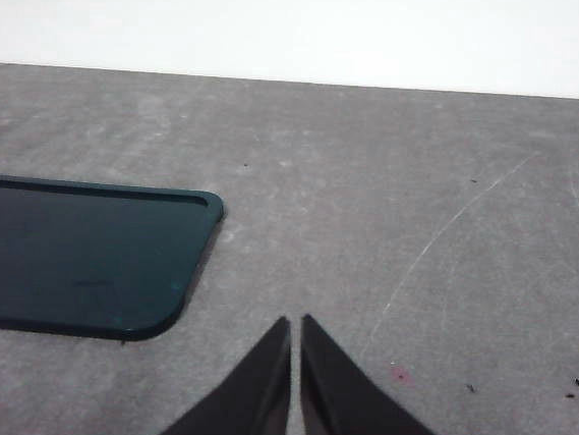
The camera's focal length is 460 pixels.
Q1. dist the spot at <421, 229> to the spot at <147, 73>?
A) 51.9 cm
B) 23.8 cm
C) 10.9 cm
A1. A

Q2. Which is farther away in this picture, the spot at <147, 73> or the spot at <333, 242>?
A) the spot at <147, 73>
B) the spot at <333, 242>
A2. A

Q3. What's the spatial distance between the spot at <333, 242> and the spot at <251, 337>?
A) 5.0 cm
B) 11.3 cm
C) 3.4 cm
D) 7.6 cm
A3. B

